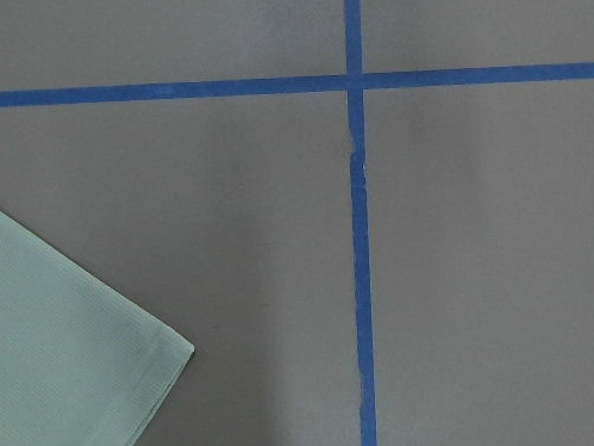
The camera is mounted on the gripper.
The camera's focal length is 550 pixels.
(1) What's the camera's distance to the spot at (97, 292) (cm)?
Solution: 35.3 cm
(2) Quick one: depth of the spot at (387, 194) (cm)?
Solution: 34.4 cm
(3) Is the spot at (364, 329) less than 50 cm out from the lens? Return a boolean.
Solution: true
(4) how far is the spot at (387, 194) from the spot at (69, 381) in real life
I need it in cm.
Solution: 23.3 cm
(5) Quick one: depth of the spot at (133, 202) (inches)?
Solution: 14.0 in
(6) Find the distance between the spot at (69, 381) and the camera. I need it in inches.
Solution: 13.9 in
